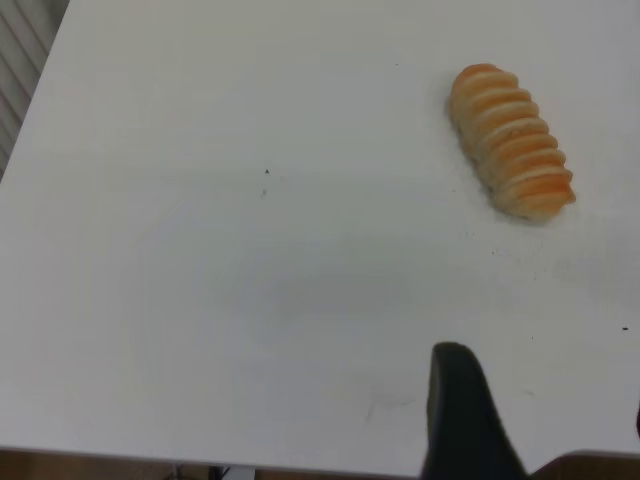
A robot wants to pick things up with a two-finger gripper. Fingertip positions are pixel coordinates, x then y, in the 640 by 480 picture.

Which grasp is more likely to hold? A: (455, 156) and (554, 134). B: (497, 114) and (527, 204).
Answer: A

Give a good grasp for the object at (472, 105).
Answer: [[454, 157], [555, 134]]

